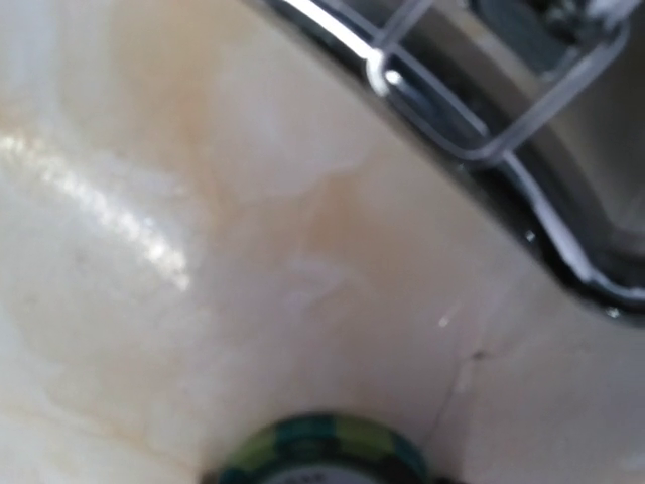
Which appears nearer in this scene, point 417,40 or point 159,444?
point 417,40

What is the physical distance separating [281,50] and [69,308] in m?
0.05

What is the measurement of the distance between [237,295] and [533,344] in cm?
4.9

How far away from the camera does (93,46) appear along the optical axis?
0.223 feet

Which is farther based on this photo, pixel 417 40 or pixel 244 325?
pixel 244 325

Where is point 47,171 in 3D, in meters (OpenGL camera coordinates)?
(-0.042, 0.011, -0.074)

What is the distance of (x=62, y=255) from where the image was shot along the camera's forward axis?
78 millimetres

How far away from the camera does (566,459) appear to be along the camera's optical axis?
0.292 feet

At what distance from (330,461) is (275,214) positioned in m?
0.04

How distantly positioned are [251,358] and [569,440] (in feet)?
0.20

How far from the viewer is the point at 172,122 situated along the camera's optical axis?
71mm

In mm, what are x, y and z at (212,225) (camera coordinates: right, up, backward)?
(-16, 3, -76)

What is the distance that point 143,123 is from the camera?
71 millimetres

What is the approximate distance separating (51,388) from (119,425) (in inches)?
0.56

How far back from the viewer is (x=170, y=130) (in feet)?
0.23

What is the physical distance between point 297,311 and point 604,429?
6.3 cm

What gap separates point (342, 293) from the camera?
0.08 metres

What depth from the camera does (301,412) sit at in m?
0.09

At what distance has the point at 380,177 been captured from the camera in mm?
73

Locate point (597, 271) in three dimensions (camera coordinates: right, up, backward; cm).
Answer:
(3.9, -0.4, -6.6)
